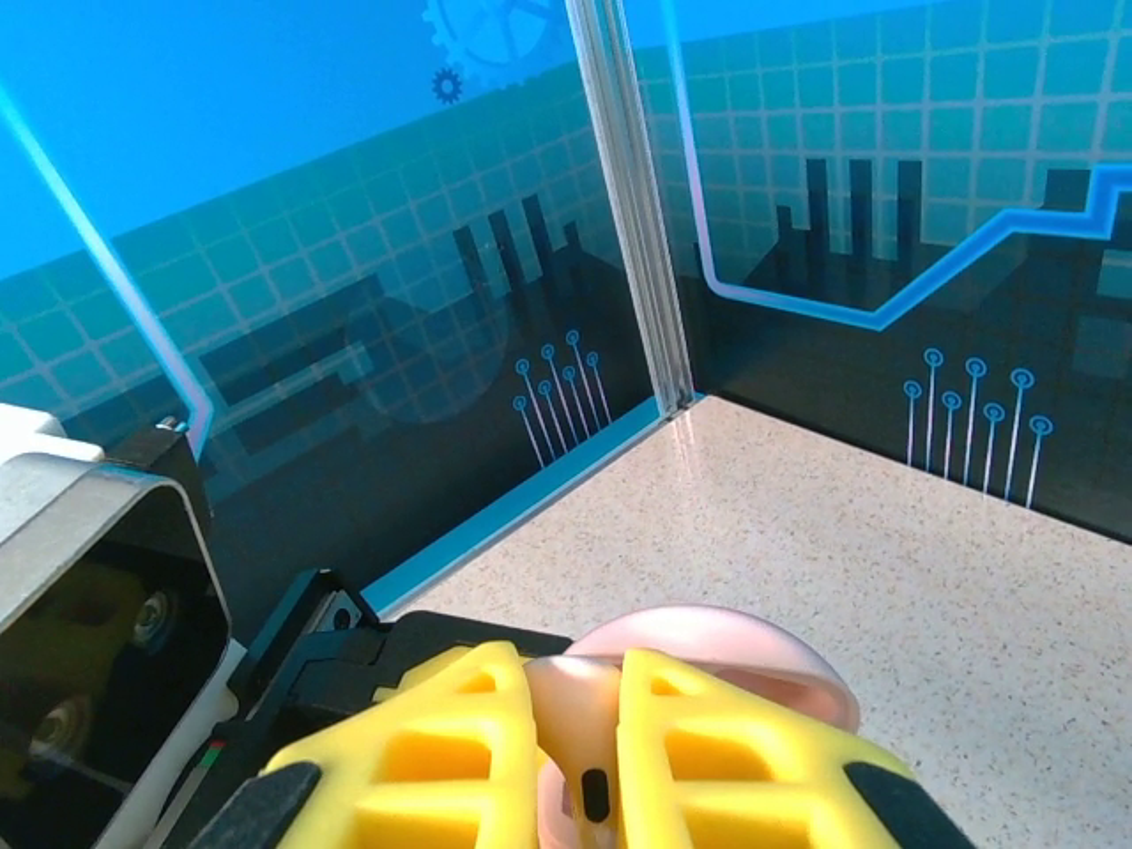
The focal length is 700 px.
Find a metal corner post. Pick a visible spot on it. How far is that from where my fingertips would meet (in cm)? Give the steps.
Where the fingertips would meet: pixel (578, 688), depth ≈ 9.3 cm
Metal corner post: pixel (598, 27), depth ≈ 69.1 cm
Ahead = object depth − fingertip depth = 69.1 − 9.3 = 59.8 cm
Right of the fingertips ≈ 2.9 cm
Down from the fingertips ≈ -44.1 cm
Distance = √(ahead² + right² + down²) = √(59.8² + 2.9² + (-44.1)²) = 74.4 cm
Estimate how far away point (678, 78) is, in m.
0.683
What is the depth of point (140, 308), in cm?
55.4
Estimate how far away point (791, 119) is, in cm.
60.7
